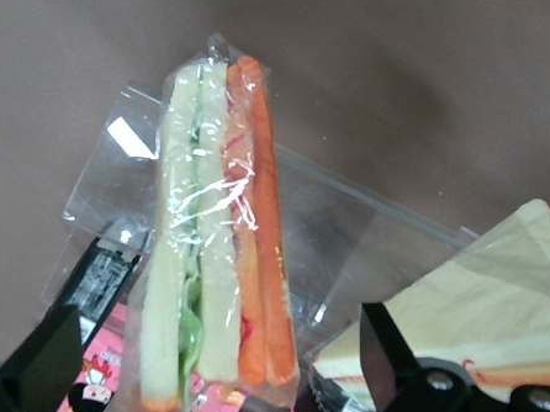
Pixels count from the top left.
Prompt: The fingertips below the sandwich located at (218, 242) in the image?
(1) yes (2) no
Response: 1

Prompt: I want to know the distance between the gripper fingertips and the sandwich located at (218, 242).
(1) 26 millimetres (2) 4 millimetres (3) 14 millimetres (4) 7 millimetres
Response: 1

